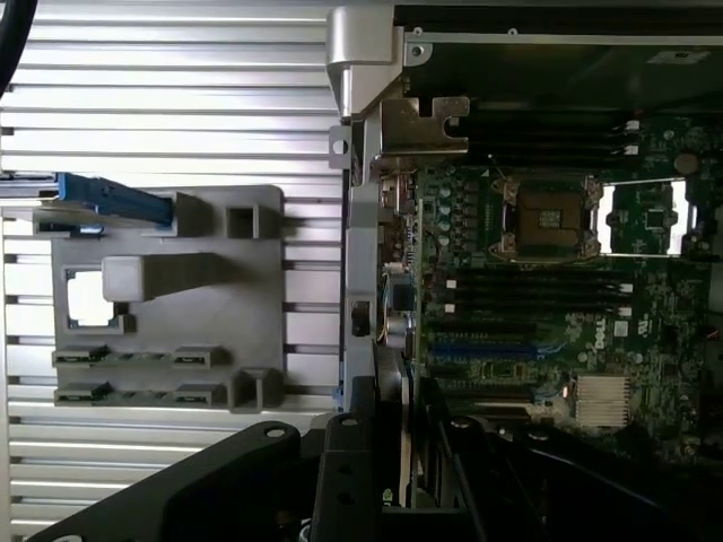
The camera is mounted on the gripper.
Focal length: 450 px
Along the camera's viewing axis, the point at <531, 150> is 0.379 m out.
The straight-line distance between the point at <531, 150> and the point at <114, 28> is 0.394 m.
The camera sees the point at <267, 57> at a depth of 0.403 m.
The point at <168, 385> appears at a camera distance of 0.418 m.
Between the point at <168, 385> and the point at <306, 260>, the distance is 0.177 m.
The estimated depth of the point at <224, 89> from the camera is 0.409 m.
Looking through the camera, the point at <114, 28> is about 0.407 m away.
